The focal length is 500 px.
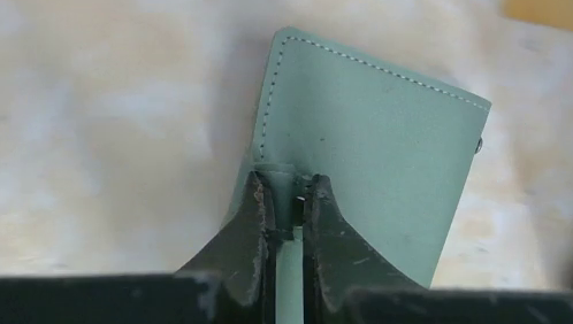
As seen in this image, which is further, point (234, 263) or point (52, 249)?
point (52, 249)

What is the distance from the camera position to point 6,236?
0.16 m

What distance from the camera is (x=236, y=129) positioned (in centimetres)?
16.8

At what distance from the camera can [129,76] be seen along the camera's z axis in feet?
0.53

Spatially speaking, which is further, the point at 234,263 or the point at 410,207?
the point at 410,207

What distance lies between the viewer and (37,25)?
0.15 meters

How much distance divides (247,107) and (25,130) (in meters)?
0.07

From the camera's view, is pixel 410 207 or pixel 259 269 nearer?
pixel 259 269

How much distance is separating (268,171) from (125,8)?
0.236 feet

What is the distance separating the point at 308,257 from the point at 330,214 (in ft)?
0.08

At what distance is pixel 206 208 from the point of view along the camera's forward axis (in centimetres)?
17.1

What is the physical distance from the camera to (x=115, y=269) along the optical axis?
170 millimetres

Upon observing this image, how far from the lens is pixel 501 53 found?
0.18 meters

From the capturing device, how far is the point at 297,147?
153 millimetres

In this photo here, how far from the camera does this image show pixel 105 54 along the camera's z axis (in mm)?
159

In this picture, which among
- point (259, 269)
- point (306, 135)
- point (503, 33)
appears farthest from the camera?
point (503, 33)

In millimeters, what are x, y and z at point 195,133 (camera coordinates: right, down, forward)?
(-31, -10, 167)

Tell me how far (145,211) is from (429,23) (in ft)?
0.39

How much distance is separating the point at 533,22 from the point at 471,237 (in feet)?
0.27

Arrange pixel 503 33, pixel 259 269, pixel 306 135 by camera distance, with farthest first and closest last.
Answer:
1. pixel 503 33
2. pixel 306 135
3. pixel 259 269

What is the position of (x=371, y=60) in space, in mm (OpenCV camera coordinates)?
(26, -32, 152)

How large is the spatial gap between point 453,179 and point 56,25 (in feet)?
0.45

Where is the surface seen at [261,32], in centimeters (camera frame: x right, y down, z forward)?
(-0.8, -4.4, 16.5)
